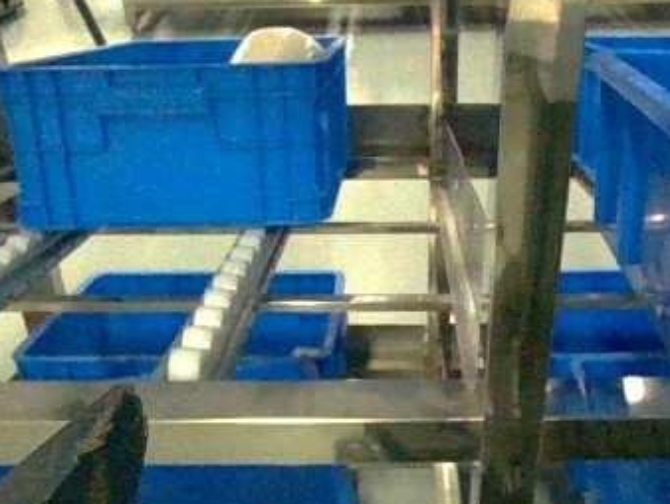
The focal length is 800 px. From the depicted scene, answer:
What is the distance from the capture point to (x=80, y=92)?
0.76 meters

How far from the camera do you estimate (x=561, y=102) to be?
38.1 cm

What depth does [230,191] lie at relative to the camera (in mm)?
793

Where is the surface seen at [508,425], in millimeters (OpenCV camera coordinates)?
(105, 105, 481)

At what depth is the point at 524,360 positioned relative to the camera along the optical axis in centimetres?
45.7

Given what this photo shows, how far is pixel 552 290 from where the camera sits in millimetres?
433

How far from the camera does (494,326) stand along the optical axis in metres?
0.45

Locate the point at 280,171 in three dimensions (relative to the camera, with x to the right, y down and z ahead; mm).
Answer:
(-51, -78, 790)

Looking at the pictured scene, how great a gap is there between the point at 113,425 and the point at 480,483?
1.502 feet

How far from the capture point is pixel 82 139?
78.0 centimetres

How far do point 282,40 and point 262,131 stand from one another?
331 mm

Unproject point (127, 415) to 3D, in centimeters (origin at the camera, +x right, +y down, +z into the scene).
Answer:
(-2.4, 1.9, 9.6)

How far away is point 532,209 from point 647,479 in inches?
18.81

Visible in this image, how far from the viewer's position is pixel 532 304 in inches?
17.26

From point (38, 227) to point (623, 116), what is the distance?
1.823ft

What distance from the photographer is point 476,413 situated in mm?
486
